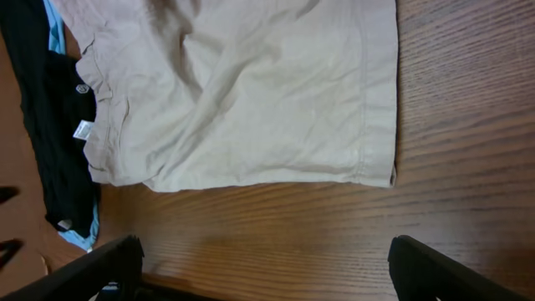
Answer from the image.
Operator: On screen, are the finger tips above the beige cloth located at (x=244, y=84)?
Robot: no
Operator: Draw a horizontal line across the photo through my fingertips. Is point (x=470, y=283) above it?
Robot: no
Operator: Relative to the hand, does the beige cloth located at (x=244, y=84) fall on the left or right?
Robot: left
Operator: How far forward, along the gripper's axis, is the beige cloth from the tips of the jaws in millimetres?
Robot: 252
